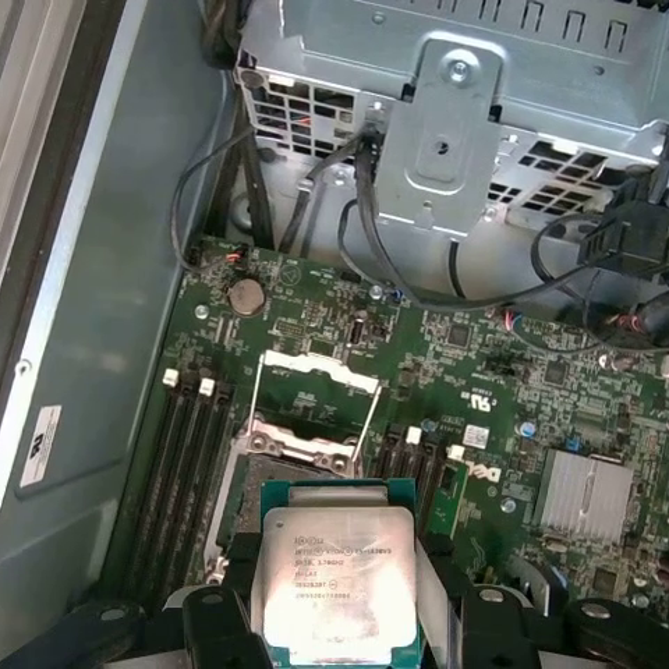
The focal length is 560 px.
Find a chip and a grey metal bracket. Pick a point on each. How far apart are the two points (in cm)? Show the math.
Chip: at (555, 375), depth ≈ 31.3 cm
Grey metal bracket: at (434, 180), depth ≈ 23.9 cm
Gap in the image plane ≈ 12.4 cm
Depth gap = 31.3 - 23.9 = 7.4 cm
Straight-line distance = √(gap in the image plane² + depth gap²) = √(12.4² + 7.4²) = 14.4 cm
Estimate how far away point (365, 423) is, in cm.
31.0
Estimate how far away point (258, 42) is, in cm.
24.7
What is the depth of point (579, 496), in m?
0.298
